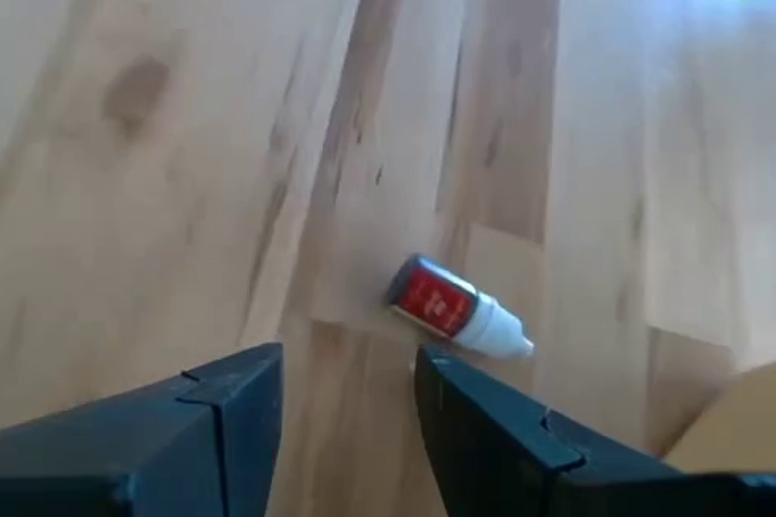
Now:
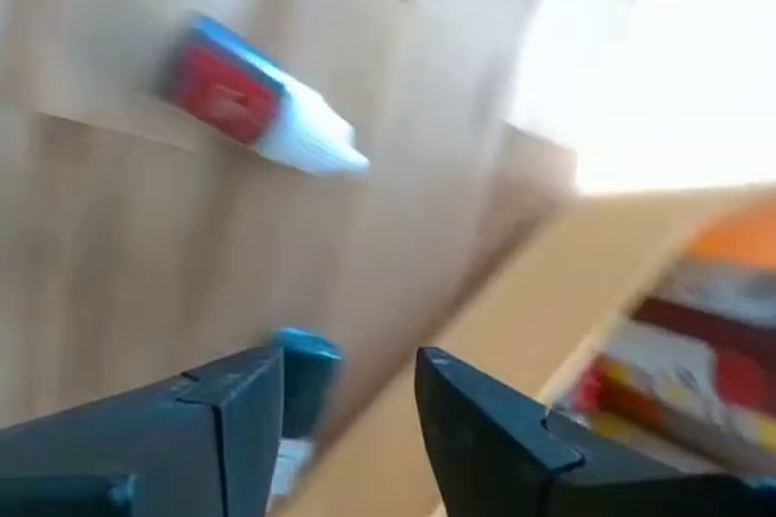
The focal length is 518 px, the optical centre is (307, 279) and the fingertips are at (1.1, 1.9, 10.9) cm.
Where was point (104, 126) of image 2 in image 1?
[353, 328]
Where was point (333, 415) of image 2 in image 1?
out of view
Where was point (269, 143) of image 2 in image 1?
[464, 334]
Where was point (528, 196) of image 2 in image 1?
[689, 387]
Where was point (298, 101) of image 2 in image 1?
[483, 302]
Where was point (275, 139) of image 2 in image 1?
[469, 331]
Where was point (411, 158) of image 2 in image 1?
[569, 349]
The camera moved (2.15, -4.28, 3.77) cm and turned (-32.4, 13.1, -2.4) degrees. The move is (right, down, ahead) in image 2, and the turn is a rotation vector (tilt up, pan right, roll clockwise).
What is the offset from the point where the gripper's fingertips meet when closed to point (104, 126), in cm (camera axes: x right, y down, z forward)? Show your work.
In image 1: (353, 328)
Lens distortion: small
Without the rotation = (353, 328) rotated by (32.4, -13.1, 2.4) degrees = (233, 12)
Parallax in x = 233 - 104 = 129 px
Pixels from centre = 233 - 307 = -74 px
Depth = (focal length × move right - pixels from centre × move ahead) / parallax = (518 × 2.15 - (-74) × 3.77) / 129 = (1113.7 - (-278.98)) / 129 = 1392.68 / 129 = 10.8 cm
Right of the camera = (x - centre x) × depth / focal length = (104 - 307) × 10.8 / 518 = -4.2 cm
Down from the camera = (y - centre y) × depth / focal length = (126 - 279) × 10.8 / 518 = -3.2 cm
From the fingertips = (right, down, depth) - fingertips = (-4.2, -3.2, 10.8) - (1.1, 1.9, 10.9) = (-5.3, -5.1, -0.1) cm
Between the fingers? no
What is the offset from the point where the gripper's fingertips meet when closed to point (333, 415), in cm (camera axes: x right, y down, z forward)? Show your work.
In image 1: out of view, so can't triangulate
Estimated depth ≈ 15.1 cm
Right of the camera = (x - centre x) × depth / focal length = (333 - 307) × 15.1 / 518 = 0.8 cm
Down from the camera = (y - centre y) × depth / focal length = (415 - 279) × 15.1 / 518 = 4.0 cm
From the fingertips = (right, down, depth) - fingertips = (0.8, 4.0, 15.1) - (1.1, 1.9, 10.9) = (-0.3, 2.1, 4.2) cm
Between the fingers? no
